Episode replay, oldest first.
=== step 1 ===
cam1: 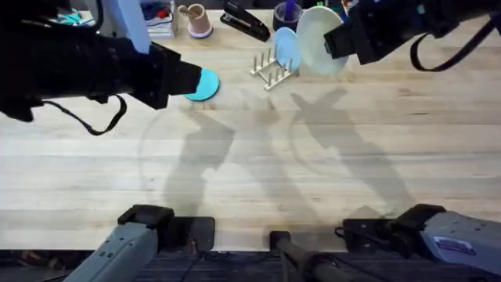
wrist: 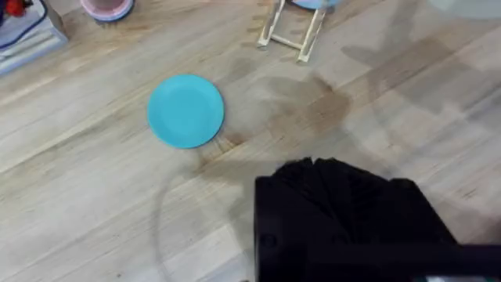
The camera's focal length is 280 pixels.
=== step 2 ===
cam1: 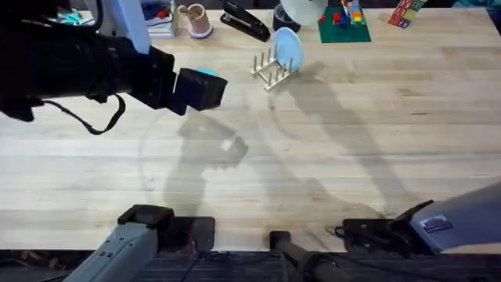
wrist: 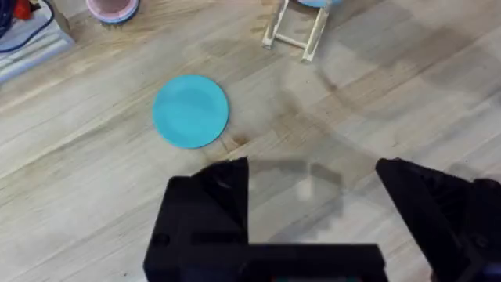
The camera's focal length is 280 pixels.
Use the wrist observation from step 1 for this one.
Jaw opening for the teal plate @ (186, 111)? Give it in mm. 117 mm
